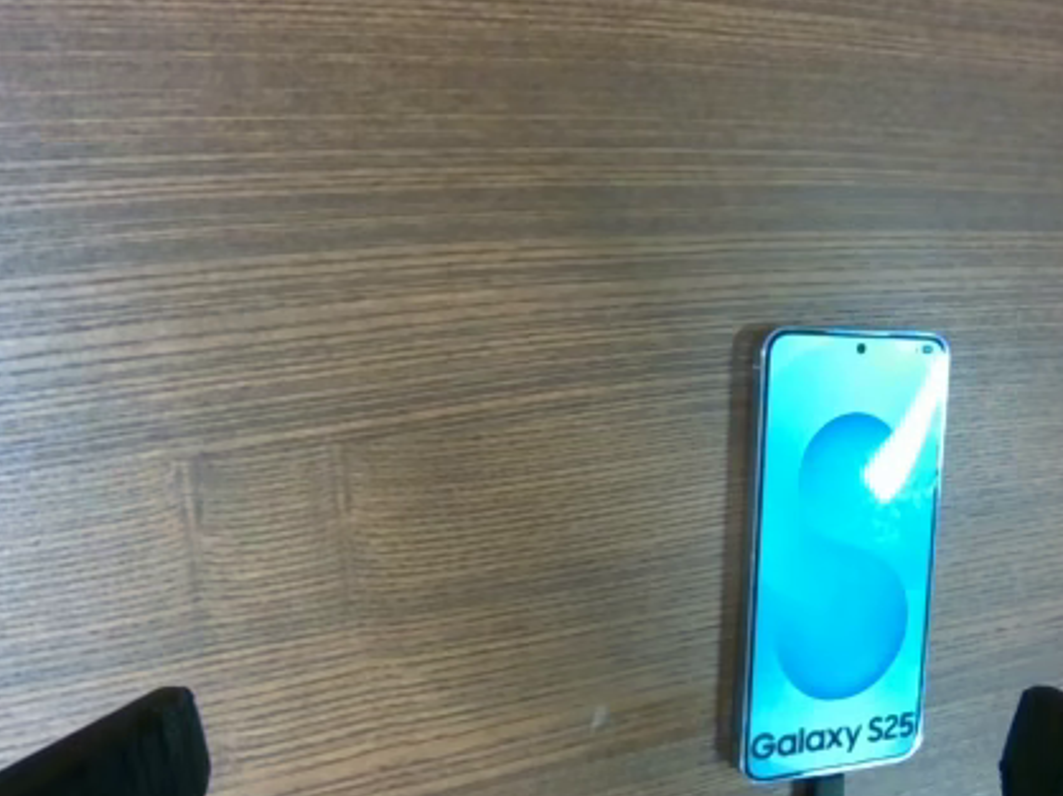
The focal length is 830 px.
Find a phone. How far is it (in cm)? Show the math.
Position in the image: (850, 385)
Endpoints: (827, 771), (857, 332)
Span in pixels = sqrt((857 - 827)**2 + (771 - 332)**2) = 440 px
Actual span ~ 14.4 cm
Depth = focal length * actual span / span in pixels = 830 * 14.4 / 440 = 27.2 cm
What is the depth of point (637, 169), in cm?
23.7
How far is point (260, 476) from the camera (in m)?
0.210
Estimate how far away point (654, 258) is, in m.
0.241
